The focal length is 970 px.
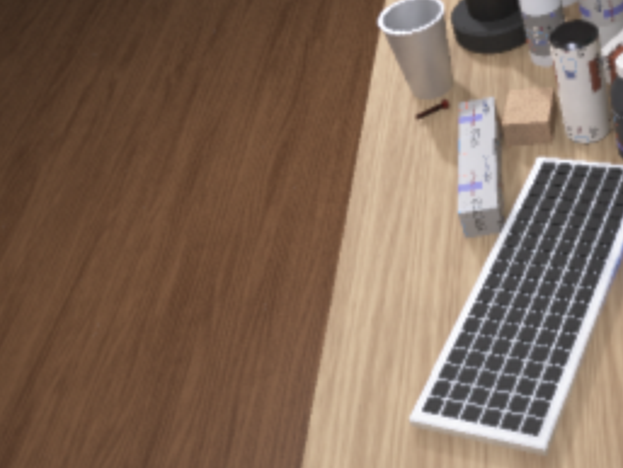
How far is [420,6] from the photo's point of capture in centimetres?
120.1

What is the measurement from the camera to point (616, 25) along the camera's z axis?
1145mm

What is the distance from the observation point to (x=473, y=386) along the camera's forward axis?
2.819 ft

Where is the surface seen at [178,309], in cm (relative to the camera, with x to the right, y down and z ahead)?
(-27.7, 16.0, 214.2)

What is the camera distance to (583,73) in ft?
3.272

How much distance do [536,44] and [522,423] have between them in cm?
54.6

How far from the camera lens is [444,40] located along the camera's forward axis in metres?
1.174

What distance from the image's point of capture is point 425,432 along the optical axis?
0.859 meters

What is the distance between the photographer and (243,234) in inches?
88.76

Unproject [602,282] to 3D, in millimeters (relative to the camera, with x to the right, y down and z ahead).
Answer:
(275, 46, 895)

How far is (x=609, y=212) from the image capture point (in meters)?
0.954
